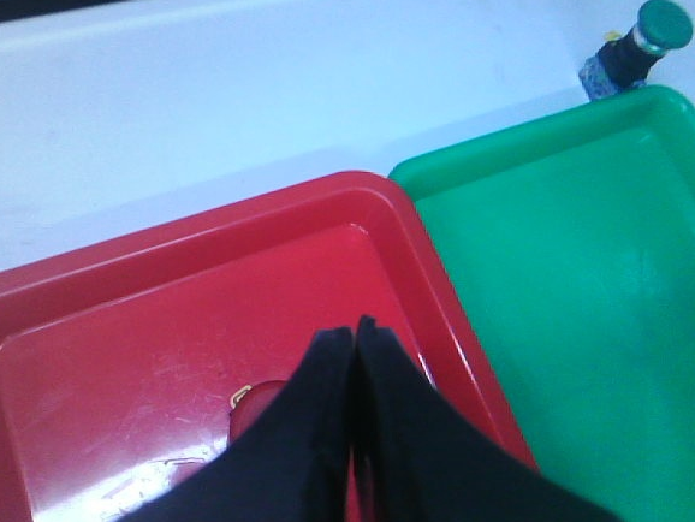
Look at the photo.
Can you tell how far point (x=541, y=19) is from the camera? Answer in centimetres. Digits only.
45.5
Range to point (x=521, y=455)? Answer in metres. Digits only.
0.310
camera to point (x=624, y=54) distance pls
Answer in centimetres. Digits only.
39.8
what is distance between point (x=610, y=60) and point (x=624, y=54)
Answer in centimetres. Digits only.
1.4
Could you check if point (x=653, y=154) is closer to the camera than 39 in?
yes
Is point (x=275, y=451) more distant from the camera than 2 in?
yes
